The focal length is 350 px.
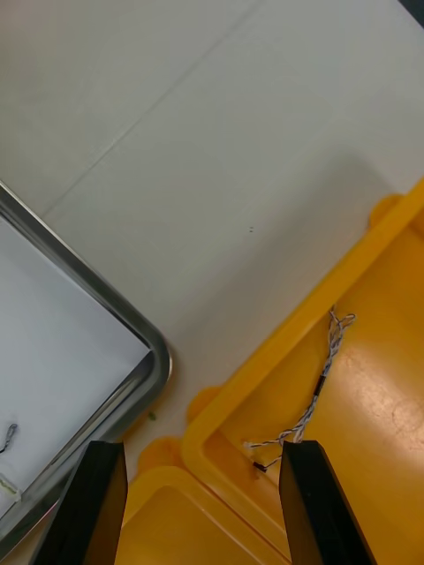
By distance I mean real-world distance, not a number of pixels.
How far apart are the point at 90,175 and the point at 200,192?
0.321ft

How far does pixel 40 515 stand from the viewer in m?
0.28

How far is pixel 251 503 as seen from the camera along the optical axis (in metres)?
0.26

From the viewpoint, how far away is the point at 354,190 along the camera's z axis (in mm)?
328

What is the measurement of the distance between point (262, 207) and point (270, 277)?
0.07 metres

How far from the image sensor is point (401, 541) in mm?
333

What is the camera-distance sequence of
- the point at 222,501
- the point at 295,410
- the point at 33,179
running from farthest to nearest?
the point at 295,410
the point at 33,179
the point at 222,501

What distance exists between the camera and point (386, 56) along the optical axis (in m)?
0.33

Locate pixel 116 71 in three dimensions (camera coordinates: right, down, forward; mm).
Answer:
(-78, -187, 306)

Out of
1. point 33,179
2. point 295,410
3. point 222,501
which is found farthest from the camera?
point 295,410

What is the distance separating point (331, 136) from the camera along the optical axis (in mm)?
325

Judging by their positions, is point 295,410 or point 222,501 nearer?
point 222,501

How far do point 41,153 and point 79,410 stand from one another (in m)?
0.23

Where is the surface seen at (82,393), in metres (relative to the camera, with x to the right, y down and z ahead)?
(-0.107, 0.098, 0.305)

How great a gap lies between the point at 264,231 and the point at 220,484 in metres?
0.21

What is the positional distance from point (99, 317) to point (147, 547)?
8.37 inches

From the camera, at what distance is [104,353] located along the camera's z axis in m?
0.31

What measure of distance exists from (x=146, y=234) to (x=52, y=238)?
77mm

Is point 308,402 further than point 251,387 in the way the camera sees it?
Yes

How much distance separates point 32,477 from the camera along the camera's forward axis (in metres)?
0.30

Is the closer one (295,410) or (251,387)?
(251,387)

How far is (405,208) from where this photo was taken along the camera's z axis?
27.7 cm

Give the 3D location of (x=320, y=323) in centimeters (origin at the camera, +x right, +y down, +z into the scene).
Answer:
(10.8, 3.9, 32.4)
